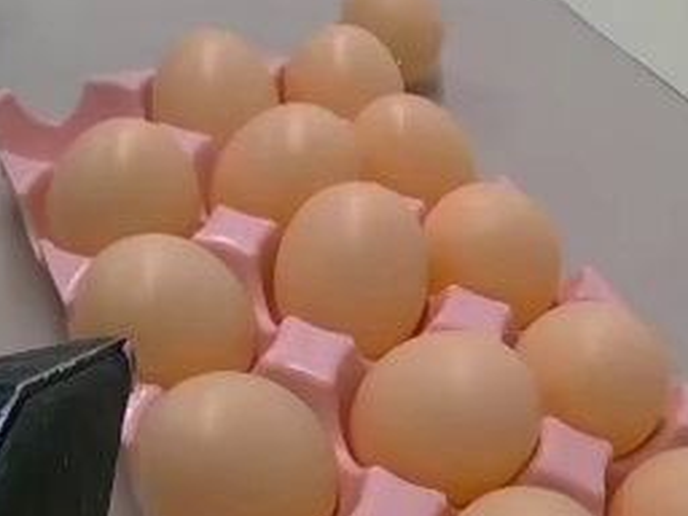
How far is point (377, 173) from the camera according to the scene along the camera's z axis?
1.015 ft

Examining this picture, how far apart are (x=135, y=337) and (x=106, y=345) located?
0.14 metres

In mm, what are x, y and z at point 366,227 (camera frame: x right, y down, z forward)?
(6, -8, 269)

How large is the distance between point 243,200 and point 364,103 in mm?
72

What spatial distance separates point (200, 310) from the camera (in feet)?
0.80

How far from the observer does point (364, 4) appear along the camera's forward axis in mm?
408

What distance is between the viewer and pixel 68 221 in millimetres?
276

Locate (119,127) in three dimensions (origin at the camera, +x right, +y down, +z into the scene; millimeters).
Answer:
(-59, -34, 283)

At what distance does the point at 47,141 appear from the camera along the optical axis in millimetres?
332

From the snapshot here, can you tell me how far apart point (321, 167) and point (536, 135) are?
14.5 centimetres

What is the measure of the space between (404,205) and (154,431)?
0.10 meters

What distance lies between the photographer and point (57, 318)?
30.2 cm

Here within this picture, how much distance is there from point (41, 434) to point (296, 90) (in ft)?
0.92

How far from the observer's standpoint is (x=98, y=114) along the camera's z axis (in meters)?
0.34

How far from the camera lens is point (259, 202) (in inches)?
11.48

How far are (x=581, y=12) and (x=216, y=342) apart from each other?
329mm

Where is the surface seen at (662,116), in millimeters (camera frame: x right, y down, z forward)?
(133, -59, 439)

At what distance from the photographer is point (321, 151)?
0.974 ft
